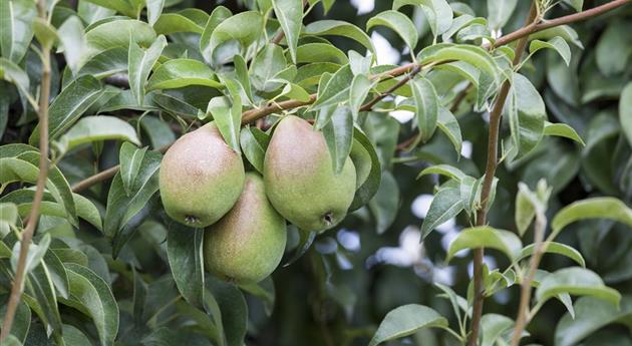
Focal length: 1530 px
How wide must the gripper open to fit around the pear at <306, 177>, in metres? 0.07 meters
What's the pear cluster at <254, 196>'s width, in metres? That'd be about 0.16 meters.
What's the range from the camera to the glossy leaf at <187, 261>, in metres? Its depth is about 1.27 meters.
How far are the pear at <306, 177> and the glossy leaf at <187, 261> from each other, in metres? Estimated: 0.14 meters.
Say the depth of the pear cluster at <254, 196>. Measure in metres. It's about 1.24 meters away.
